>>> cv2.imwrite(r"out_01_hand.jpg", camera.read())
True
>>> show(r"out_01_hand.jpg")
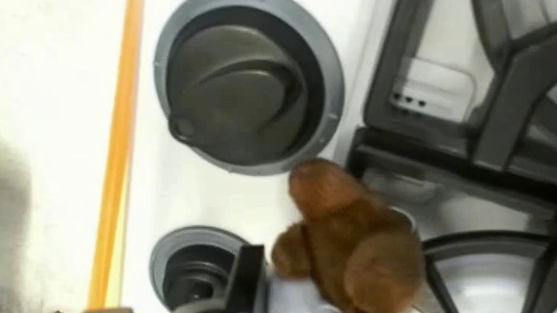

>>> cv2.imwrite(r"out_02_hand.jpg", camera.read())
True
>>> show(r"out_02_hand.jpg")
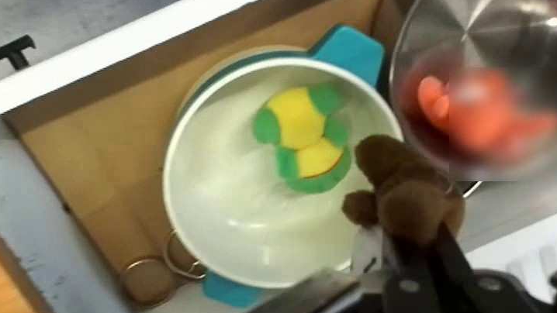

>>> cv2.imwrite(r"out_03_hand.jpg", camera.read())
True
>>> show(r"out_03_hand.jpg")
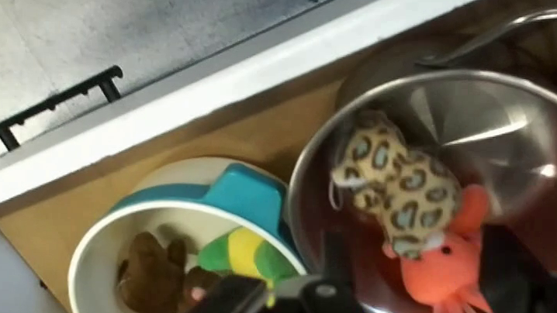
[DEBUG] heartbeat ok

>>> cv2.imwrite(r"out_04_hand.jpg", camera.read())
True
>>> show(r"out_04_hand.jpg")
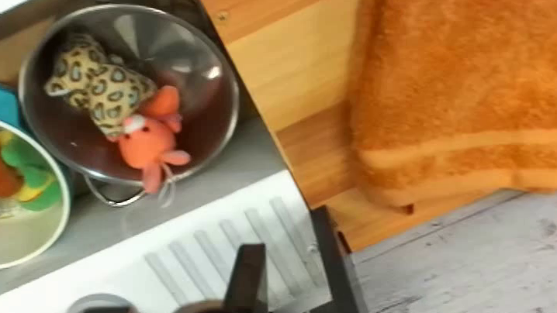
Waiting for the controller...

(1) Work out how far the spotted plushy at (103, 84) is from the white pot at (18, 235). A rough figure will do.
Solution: 0.13 m
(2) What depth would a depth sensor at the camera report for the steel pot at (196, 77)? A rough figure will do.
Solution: 0.41 m
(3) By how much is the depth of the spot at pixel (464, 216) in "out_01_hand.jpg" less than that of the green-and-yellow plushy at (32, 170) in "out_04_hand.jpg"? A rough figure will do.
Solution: 0.23 m
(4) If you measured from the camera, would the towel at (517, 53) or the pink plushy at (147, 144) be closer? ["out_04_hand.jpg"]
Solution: the towel
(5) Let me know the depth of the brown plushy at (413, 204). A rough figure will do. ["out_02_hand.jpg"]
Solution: 0.15 m
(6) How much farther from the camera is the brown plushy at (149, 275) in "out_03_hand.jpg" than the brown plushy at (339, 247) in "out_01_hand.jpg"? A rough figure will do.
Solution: 0.14 m
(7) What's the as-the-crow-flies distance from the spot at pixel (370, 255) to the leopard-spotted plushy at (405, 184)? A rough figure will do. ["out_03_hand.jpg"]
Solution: 0.04 m
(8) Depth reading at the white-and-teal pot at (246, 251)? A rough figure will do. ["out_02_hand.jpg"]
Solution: 0.31 m
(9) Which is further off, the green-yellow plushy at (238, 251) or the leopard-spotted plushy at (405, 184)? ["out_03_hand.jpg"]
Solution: the green-yellow plushy
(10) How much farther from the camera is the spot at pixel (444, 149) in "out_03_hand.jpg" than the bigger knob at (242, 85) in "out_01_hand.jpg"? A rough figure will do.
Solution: 0.11 m
